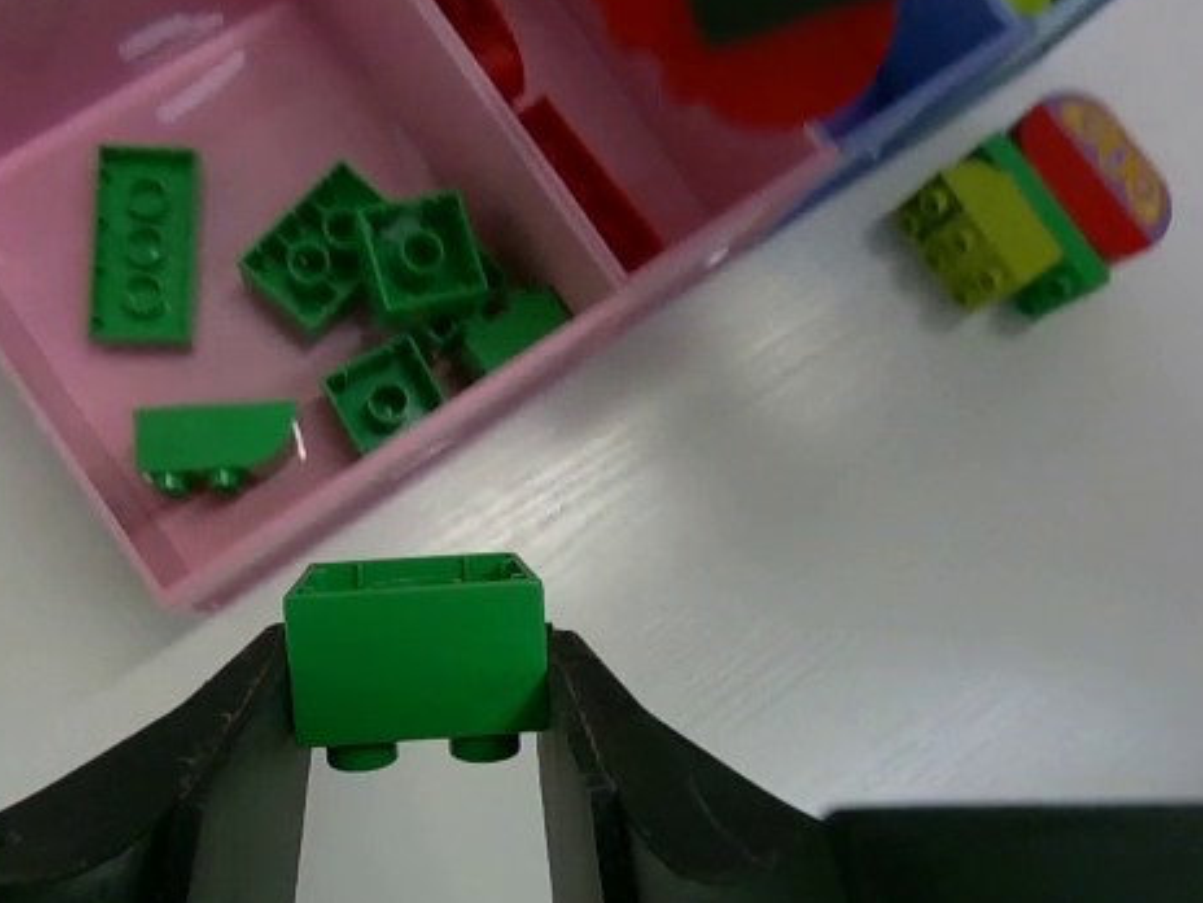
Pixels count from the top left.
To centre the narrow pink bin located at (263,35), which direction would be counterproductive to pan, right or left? Right
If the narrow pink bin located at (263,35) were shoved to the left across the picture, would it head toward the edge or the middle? The edge
